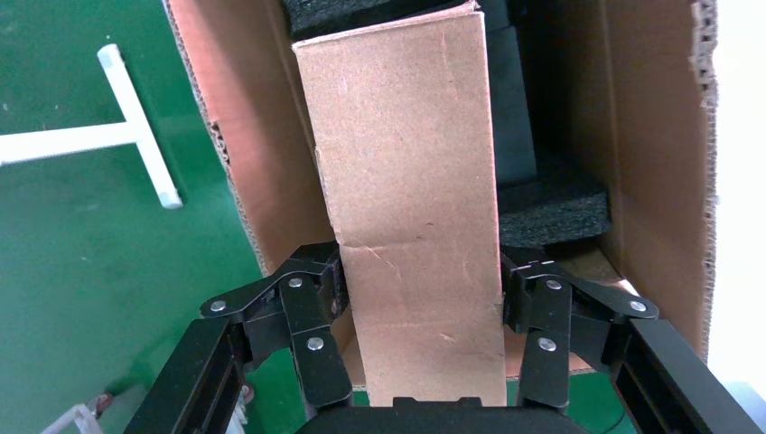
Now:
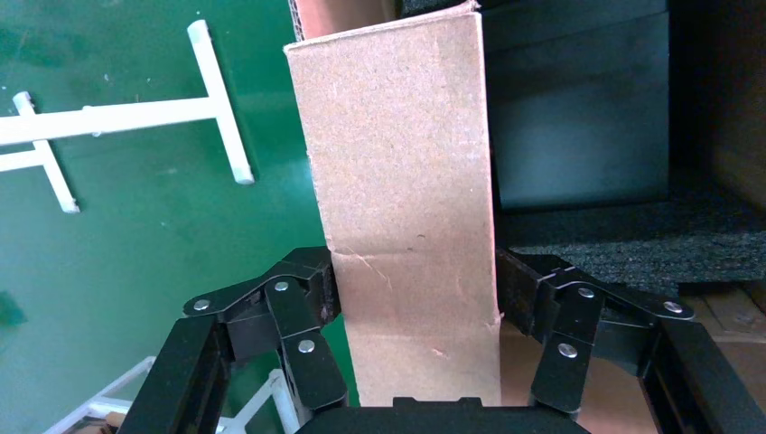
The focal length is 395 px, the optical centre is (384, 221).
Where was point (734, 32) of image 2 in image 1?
[565, 42]
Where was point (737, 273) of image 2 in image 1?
[582, 231]
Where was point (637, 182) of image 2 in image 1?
[512, 167]
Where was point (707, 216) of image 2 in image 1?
[561, 189]
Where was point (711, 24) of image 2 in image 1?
[552, 37]
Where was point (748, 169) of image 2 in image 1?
[587, 149]
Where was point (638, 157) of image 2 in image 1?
[510, 146]
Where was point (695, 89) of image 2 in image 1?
[551, 89]
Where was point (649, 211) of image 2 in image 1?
[521, 190]
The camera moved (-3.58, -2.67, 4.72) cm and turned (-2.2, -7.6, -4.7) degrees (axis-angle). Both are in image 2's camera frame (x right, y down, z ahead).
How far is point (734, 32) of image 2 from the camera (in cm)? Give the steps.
Same point in image 1: (565, 42)
Lens distortion: small
Without the rotation = (565, 42) rotated by (2.2, 7.6, 4.7) degrees = (654, 28)
Disparity in x = 654 - 734 = -80 px
Pixels from centre = 654 - 384 = 270 px
Depth = (focal length * move right - pixels from centre * move ahead) / disparity = (395 * (-3.58) - 270 * 4.72) / (-80) = (-1414.1 - 1274.4) / (-80) = -2688.5 / (-80) = 33.6 cm
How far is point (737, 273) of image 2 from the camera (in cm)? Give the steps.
Same point in image 1: (582, 231)
Lens distortion: small
Without the rotation = (582, 231) rotated by (2.2, 7.6, 4.7) degrees = (651, 236)
Disparity in x = 651 - 737 = -86 px
Pixels from centre = 651 - 384 = 267 px
Depth = (focal length * move right - pixels from centre * move ahead) / disparity = (395 * (-3.58) - 267 * 4.72) / (-86) = (-1414.1 - 1260.24) / (-86) = -2674.34 / (-86) = 31.1 cm
